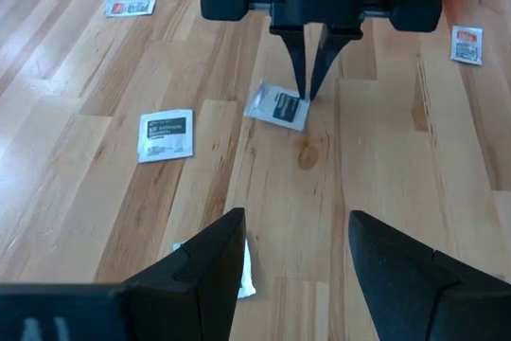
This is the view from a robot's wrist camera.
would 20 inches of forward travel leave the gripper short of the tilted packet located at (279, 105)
no
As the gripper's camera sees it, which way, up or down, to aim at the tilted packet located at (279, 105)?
up
